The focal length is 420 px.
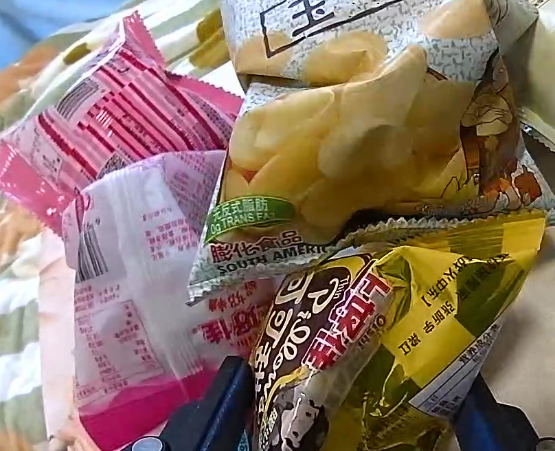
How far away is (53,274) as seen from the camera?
24.6 centimetres

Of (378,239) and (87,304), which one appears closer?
(378,239)

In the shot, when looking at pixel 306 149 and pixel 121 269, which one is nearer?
pixel 306 149

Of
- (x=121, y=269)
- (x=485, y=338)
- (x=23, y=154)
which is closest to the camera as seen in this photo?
(x=485, y=338)

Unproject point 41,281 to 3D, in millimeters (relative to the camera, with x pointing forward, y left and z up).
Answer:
(247, 158, -32)

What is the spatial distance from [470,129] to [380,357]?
0.051 meters

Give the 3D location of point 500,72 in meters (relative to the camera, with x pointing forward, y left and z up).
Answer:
(0.077, -0.046, 0.034)

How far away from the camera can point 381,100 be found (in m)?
0.078

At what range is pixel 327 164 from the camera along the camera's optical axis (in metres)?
0.084

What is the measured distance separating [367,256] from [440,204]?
1.9 centimetres

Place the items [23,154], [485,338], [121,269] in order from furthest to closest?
[23,154]
[121,269]
[485,338]

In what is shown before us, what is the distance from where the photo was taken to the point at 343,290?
0.084 meters

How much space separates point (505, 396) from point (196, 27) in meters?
0.819

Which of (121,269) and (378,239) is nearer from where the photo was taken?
(378,239)

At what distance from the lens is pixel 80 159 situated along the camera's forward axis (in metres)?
0.172

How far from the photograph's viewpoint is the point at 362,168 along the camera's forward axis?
0.083 meters

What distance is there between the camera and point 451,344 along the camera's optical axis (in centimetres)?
7.6

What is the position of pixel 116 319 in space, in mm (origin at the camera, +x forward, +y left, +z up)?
(134, 56, -30)

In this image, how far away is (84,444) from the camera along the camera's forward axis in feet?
0.569

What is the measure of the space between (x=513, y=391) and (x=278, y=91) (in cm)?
12.1

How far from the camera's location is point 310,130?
8.4 cm

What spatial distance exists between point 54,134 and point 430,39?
16.5 centimetres

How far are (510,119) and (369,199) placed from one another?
0.037 m
